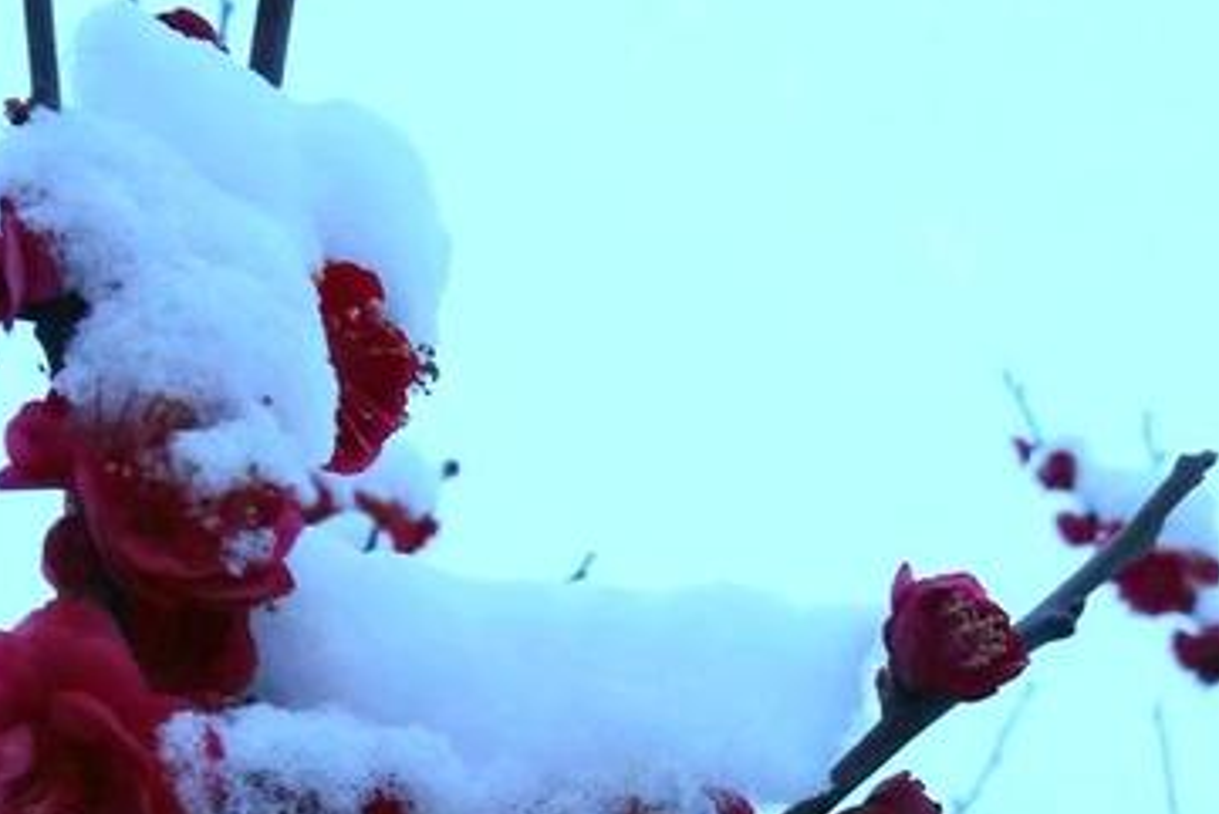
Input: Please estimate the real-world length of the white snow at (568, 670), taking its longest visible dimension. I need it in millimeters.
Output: 49 mm
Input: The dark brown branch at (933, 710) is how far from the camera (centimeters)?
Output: 25.7 cm
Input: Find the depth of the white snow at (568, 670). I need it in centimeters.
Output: 25.2 cm
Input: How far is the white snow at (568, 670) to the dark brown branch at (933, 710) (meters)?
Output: 0.030 m
